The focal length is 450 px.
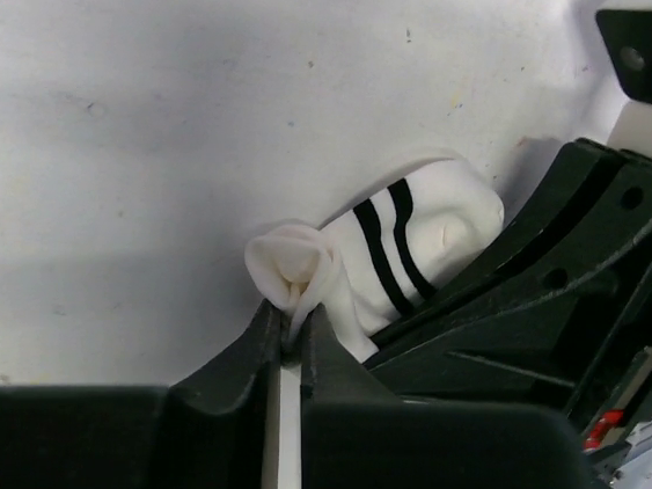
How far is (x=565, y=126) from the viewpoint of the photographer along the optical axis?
0.668 feet

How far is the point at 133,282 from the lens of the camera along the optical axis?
12.8cm

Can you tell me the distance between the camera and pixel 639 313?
0.152 m

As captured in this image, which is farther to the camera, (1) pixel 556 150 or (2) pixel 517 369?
(1) pixel 556 150

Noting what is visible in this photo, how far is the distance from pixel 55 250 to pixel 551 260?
5.99 inches

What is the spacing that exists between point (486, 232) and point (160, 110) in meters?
0.130

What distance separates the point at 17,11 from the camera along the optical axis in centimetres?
9.2

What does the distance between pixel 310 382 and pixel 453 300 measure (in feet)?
0.340

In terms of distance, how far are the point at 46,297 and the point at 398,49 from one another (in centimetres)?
12.5

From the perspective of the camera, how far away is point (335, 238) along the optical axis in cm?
15.6

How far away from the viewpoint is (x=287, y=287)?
0.137 meters

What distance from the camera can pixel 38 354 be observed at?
0.122m

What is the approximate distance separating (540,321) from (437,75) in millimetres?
95

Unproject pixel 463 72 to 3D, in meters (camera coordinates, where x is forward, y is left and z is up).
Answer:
(0.161, -0.048, 0.060)

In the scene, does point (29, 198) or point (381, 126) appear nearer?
point (29, 198)

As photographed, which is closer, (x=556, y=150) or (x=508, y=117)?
(x=508, y=117)

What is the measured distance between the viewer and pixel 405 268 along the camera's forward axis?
17.9 cm

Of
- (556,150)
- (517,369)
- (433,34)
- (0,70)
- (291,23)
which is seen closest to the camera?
(0,70)

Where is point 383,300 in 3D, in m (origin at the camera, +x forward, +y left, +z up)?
(0.179, -0.023, -0.022)

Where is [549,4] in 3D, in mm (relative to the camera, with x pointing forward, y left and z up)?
(168, -82, 88)

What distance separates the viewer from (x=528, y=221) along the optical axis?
0.174 metres

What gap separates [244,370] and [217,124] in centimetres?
6.8

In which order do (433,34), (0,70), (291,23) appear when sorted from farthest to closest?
(433,34) > (291,23) > (0,70)
